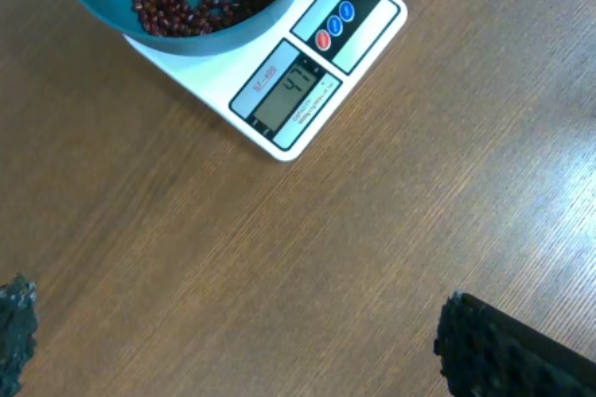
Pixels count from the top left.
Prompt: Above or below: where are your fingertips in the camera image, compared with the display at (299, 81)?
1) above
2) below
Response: 2) below

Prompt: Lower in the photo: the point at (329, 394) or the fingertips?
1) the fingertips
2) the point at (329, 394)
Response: 2) the point at (329, 394)

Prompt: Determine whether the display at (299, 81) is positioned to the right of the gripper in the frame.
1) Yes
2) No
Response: 1) Yes

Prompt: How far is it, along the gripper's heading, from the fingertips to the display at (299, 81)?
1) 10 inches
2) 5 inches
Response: 1) 10 inches

